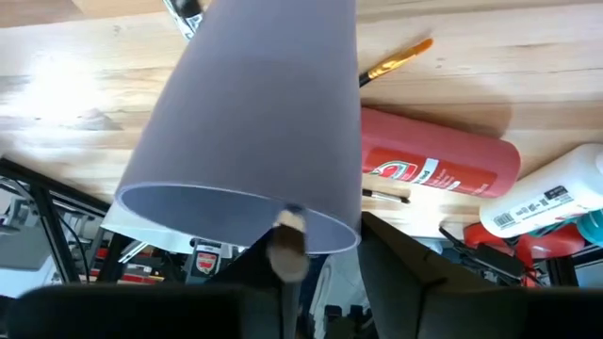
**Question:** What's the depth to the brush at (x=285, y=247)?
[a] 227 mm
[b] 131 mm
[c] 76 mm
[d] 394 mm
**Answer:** c

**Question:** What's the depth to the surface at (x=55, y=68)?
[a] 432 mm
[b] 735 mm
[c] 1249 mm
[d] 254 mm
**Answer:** d

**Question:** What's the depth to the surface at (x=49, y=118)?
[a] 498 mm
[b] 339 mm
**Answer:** b

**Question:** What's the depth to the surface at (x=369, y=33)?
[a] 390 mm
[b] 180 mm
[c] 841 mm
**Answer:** b

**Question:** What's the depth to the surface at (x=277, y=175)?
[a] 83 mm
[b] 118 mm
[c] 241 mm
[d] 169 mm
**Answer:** a

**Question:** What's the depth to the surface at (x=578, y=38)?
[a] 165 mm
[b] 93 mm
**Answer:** a

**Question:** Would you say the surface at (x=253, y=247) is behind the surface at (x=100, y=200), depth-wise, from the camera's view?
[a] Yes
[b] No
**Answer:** b

